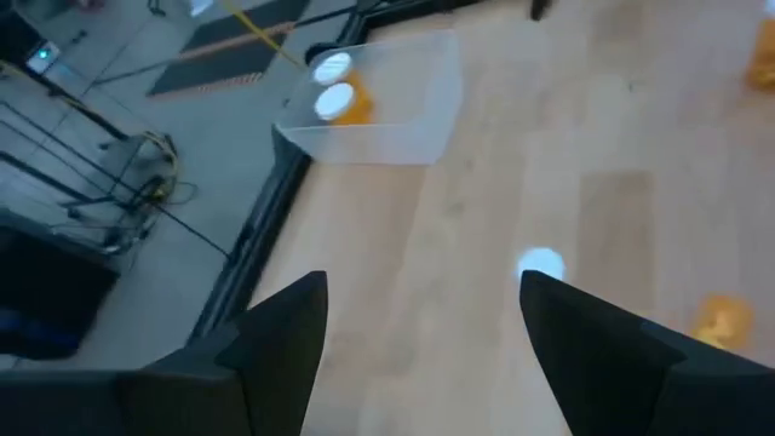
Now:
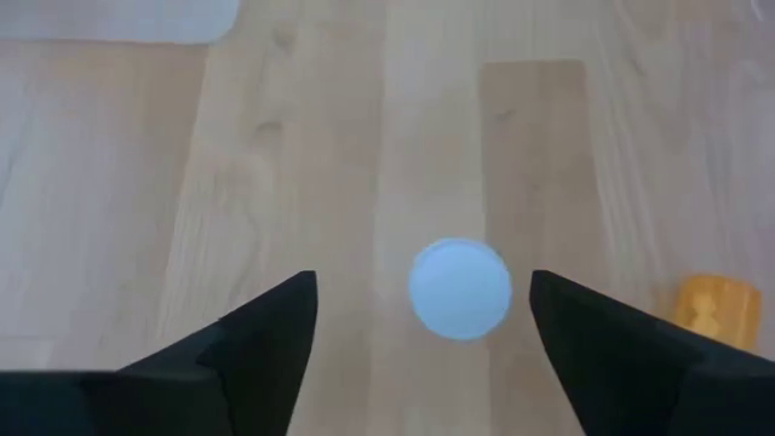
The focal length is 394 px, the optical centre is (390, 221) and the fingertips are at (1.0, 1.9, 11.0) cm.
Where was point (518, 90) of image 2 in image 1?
[605, 190]
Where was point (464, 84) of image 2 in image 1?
[571, 186]
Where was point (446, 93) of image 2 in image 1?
[558, 192]
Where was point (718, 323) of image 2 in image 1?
[729, 328]
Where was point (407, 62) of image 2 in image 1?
[537, 173]
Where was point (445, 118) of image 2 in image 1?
[556, 206]
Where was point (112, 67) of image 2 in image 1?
[379, 178]
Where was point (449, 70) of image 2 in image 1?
[562, 178]
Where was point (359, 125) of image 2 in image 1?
[505, 208]
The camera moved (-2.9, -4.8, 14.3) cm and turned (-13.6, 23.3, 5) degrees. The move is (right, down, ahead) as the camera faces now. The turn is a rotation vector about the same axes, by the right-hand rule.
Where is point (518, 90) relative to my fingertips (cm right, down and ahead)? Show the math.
In image 1: (605, 190)
Lens distortion: small
Without the rotation = (605, 190) rotated by (13.6, -23.3, -5) degrees = (425, 90)
Shift in x = 425 - 518 = -93 px
Pixels from centre = 425 - 390 = 35 px
Depth = (focal length * move right - pixels from centre * move ahead) / shift = (394 * (-2.9) - 35 * 14.3) / (-93) = (-1142.6 - 500.5) / (-93) = -1643.1 / (-93) = 17.7 cm
Right of the camera = (x - centre x) * depth / focal length = (518 - 390) * 17.7 / 394 = 5.8 cm
Down from the camera = (y - centre y) * depth / focal length = (90 - 221) * 17.7 / 394 = -5.9 cm
From the fingertips = (right, down, depth) - fingertips = (5.8, -5.9, 17.7) - (1.0, 1.9, 11.0) = (4.8, -7.8, 6.7) cm
Between the fingers? no
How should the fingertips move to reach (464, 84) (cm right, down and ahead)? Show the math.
In image 1: (571, 186)
Lens distortion: small
Without the rotation = (571, 186) rotated by (13.6, -23.3, -5) degrees = (396, 86)
Shift in x = 396 - 464 = -68 px
Pixels from centre = 396 - 390 = 6 px
Depth = (focal length * move right - pixels from centre * move ahead) / shift = (394 * (-2.9) - 6 * 14.3) / (-68) = (-1142.6 - 85.8) / (-68) = -1228.4 / (-68) = 18.1 cm
Right of the camera = (x - centre x) * depth / focal length = (464 - 390) * 18.1 / 394 = 3.4 cm
Down from the camera = (y - centre y) * depth / focal length = (84 - 221) * 18.1 / 394 = -6.3 cm
From the fingertips = (right, down, depth) - fingertips = (3.4, -6.3, 18.1) - (1.0, 1.9, 11.0) = (2.4, -8.2, 7.1) cm
Between the fingers? no
